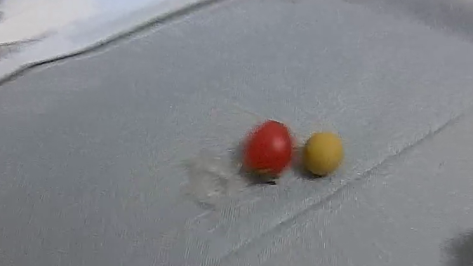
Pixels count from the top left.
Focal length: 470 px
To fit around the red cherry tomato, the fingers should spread 29mm.
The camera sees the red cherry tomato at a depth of 272mm.
